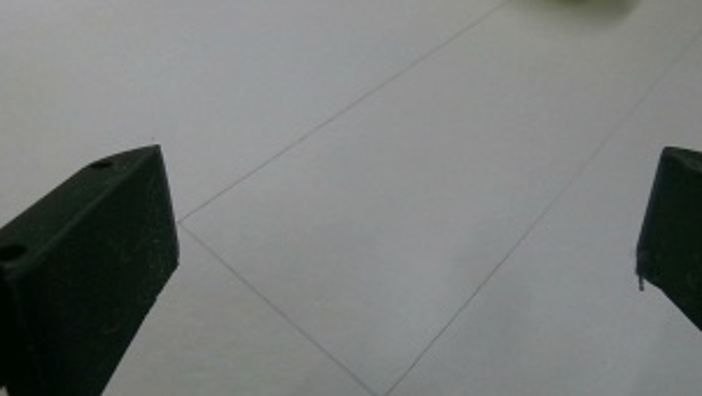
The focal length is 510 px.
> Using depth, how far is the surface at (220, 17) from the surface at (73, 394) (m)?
roughly 0.225 m
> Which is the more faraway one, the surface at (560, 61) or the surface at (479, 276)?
the surface at (560, 61)
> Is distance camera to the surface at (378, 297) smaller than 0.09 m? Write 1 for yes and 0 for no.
0
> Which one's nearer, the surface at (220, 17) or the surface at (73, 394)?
the surface at (73, 394)
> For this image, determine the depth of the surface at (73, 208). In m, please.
roughly 0.071 m
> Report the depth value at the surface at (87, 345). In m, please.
roughly 0.070 m
